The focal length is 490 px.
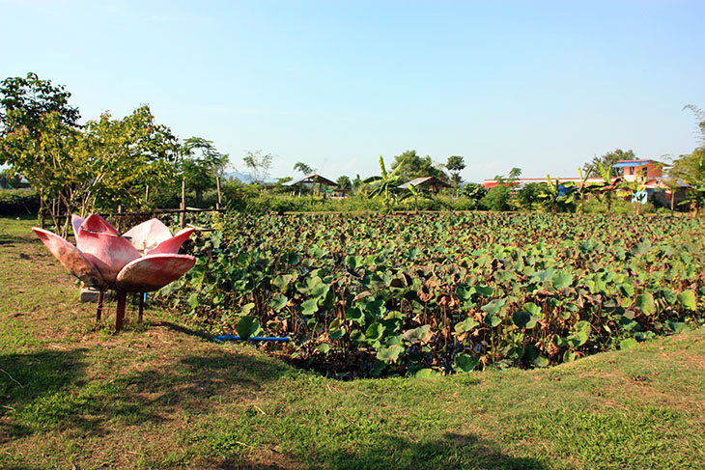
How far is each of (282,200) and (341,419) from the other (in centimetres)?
2815

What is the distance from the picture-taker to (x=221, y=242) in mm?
6297

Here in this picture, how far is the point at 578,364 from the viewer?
3.86 meters

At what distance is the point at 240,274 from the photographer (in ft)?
15.8

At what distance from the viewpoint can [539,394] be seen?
322 cm

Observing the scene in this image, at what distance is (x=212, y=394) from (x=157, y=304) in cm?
292

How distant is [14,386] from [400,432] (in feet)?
7.19

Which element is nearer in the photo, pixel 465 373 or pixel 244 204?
pixel 465 373

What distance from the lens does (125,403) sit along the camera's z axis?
2711mm

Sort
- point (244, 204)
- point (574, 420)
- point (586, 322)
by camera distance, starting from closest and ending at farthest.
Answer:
point (574, 420) < point (586, 322) < point (244, 204)

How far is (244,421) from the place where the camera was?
2656mm

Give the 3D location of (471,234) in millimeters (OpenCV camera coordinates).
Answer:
(2783, -23, 11406)

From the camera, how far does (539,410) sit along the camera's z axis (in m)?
2.95

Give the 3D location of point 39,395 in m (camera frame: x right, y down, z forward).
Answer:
(-1.73, 0.88, 2.70)

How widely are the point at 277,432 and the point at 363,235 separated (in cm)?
778

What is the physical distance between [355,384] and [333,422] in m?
0.66

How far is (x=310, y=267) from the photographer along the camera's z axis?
495 centimetres

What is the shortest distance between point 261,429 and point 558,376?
7.31ft

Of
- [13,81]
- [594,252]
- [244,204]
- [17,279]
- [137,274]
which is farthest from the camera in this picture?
[244,204]

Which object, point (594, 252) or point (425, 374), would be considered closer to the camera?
point (425, 374)

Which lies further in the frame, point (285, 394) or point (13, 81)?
point (13, 81)

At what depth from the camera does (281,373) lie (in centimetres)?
340

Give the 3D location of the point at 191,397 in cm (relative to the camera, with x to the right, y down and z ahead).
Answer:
(-94, 95, 286)
